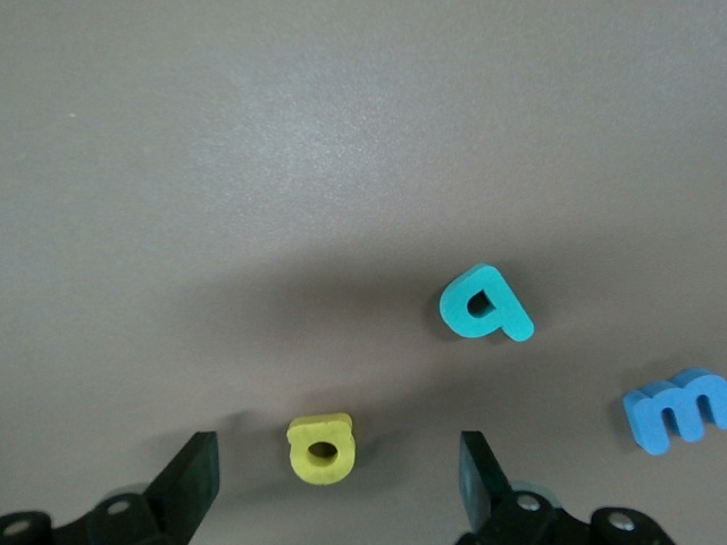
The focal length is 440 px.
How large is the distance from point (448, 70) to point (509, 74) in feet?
0.070

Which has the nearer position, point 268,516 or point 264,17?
point 264,17

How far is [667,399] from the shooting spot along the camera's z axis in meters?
0.163

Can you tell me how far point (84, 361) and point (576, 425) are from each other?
0.188 metres

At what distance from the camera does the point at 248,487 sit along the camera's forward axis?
0.559ft

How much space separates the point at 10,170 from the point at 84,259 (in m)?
0.039

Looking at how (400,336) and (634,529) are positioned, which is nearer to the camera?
(634,529)

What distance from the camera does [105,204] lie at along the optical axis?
0.156 meters

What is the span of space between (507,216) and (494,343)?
47 mm

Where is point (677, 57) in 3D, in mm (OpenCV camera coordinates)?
(108, -77, 152)

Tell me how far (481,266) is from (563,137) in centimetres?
5.4

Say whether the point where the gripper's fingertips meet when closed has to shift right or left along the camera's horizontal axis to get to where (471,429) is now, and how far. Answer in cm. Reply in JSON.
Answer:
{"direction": "right", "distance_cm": 5.1}

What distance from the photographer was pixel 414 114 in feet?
0.502

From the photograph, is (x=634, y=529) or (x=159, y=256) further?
(x=159, y=256)

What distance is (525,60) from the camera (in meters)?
0.151

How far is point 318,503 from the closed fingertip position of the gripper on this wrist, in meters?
0.029

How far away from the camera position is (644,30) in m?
0.151

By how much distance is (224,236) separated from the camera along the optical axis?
15.8 cm

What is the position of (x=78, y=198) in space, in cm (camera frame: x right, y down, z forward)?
(-10.2, -2.8, 15.5)

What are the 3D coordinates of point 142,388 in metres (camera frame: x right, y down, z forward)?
(-0.085, 0.042, 0.165)

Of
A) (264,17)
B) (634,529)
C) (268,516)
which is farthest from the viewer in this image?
(268,516)

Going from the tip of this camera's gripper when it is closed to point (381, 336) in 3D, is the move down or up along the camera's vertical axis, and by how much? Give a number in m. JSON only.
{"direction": "up", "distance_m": 0.040}

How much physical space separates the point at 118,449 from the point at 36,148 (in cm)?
11.4

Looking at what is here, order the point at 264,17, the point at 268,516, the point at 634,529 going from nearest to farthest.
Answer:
the point at 634,529 < the point at 264,17 < the point at 268,516

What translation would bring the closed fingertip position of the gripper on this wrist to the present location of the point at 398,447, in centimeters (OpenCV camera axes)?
(2.2, 0.4, 0.5)

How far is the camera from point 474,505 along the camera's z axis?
12.9 centimetres

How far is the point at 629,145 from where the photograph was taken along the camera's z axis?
0.156 m
